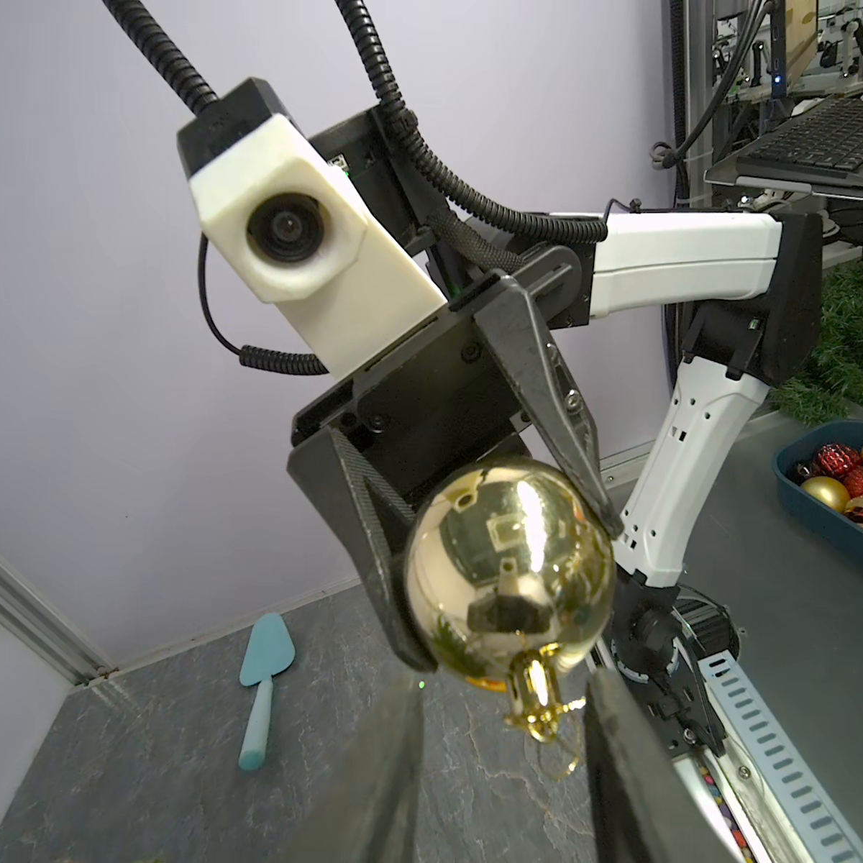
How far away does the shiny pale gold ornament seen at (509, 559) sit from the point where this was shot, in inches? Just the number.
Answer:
4.1
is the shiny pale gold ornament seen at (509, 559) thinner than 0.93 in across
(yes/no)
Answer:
No.
